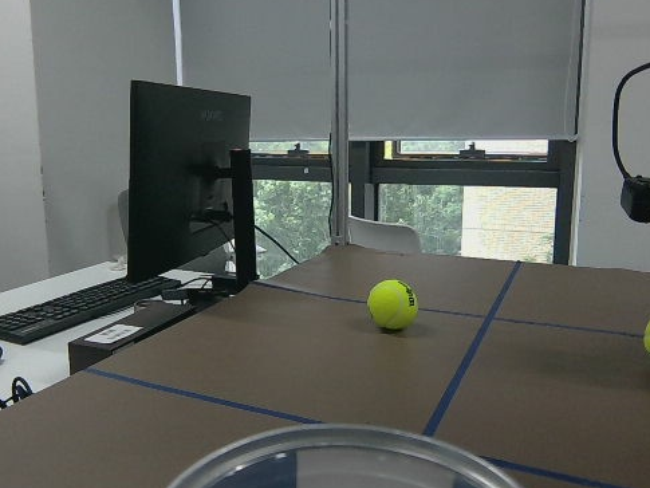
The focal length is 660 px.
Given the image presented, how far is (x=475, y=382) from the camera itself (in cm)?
74.9

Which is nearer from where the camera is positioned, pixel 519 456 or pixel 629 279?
pixel 519 456

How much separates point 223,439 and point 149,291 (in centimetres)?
110.4

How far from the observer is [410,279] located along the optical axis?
1.246m

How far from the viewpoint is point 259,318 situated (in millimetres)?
1037

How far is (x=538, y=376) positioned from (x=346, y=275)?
588 millimetres

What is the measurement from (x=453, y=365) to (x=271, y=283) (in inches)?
21.15

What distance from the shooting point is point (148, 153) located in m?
1.185

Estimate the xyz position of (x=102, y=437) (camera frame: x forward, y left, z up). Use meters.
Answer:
(0.641, 0.214, -0.186)

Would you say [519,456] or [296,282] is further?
[296,282]

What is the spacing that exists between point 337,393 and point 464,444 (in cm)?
17.1

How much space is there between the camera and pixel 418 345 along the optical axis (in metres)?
0.886

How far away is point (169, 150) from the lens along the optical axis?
1.270 metres

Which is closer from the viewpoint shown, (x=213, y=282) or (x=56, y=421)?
(x=56, y=421)

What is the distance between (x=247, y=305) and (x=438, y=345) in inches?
14.44

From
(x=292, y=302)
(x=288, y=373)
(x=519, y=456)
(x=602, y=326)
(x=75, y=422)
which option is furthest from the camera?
(x=292, y=302)

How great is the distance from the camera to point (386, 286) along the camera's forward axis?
3.132 ft

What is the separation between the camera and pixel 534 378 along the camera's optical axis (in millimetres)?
752

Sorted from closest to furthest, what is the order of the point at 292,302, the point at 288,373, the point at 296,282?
the point at 288,373, the point at 292,302, the point at 296,282

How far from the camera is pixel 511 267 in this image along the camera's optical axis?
1.300 m

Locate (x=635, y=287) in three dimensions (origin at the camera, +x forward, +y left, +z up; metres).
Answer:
(1.102, -0.531, -0.075)

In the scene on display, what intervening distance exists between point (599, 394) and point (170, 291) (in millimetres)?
996

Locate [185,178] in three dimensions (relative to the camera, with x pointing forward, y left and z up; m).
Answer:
(1.343, 0.284, 0.133)
